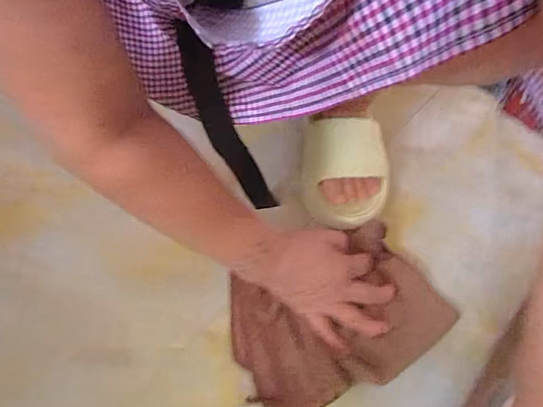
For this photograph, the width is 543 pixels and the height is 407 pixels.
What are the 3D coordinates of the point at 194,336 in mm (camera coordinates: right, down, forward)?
(-85, 146, 439)

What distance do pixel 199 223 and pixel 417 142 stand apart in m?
0.383

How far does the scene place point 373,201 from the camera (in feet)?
1.621

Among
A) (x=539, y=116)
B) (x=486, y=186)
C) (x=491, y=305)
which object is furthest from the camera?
(x=486, y=186)

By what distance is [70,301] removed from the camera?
0.438 m

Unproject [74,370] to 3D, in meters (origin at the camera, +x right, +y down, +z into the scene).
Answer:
(-0.203, 0.172, 0.406)

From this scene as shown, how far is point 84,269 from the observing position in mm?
456

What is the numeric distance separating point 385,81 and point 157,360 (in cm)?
36.3

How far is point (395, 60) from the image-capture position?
0.674 ft

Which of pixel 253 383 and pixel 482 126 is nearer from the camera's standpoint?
pixel 253 383

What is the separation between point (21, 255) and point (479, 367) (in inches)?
21.01

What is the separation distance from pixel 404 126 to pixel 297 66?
1.220 feet

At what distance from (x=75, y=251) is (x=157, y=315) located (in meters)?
0.125

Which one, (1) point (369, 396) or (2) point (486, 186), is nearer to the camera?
(1) point (369, 396)

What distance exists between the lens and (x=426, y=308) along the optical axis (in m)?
0.452

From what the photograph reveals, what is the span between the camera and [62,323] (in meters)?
0.427

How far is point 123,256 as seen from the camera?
467 millimetres

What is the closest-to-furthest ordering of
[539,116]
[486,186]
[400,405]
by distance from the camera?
[539,116], [400,405], [486,186]

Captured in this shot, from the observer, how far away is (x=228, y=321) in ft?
1.456

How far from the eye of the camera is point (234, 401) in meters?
0.407

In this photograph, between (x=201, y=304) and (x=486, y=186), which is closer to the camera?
(x=201, y=304)

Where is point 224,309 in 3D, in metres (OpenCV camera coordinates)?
(-0.053, 0.120, 0.450)

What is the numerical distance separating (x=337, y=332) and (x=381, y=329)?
0.049m
